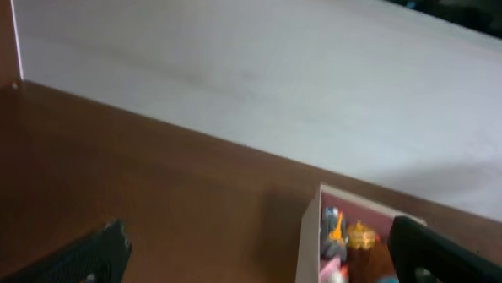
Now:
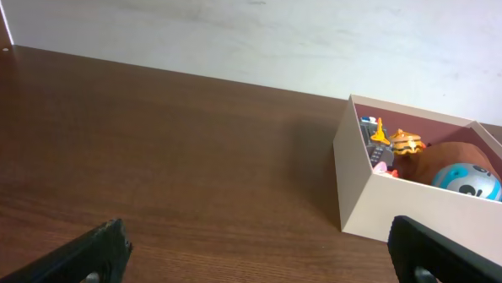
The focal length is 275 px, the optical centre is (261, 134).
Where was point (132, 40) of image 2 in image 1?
[134, 91]
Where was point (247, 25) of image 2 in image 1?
[241, 95]
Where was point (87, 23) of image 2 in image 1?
[94, 71]
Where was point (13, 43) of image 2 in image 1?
[22, 78]
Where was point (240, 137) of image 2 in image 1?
[218, 207]
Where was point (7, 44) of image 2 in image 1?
[17, 79]
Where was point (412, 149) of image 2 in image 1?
[365, 245]
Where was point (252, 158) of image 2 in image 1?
[225, 233]
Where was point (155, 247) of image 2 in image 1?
out of view
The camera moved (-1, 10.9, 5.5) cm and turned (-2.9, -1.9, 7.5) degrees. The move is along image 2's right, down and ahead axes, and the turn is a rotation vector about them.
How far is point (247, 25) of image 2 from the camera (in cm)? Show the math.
In image 1: (241, 95)
Lens distortion: small
Corrected for the turn = (241, 95) rotated by (2.9, 1.9, -7.5) degrees = (244, 83)
Parallax in y = 83 - 25 = 58 px
Pixels from centre = 83 - 134 = -51 px
Depth = (focal length · move down - pixels from centre · move ahead) / parallax = (275 · 10.9 - (-51) · 5.5) / 58 = (2997.5 - (-280.5)) / 58 = 3278 / 58 = 56.5 cm
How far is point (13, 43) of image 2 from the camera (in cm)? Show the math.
In image 1: (22, 78)
Lens distortion: small
Corrected for the turn = (22, 78) rotated by (2.9, 1.9, -7.5) degrees = (30, 96)
Parallax in y = 96 - 43 = 53 px
Pixels from centre = 96 - 134 = -38 px
Depth = (focal length · move down - pixels from centre · move ahead) / parallax = (275 · 10.9 - (-38) · 5.5) / 53 = (2997.5 - (-209)) / 53 = 3206.5 / 53 = 60.5 cm
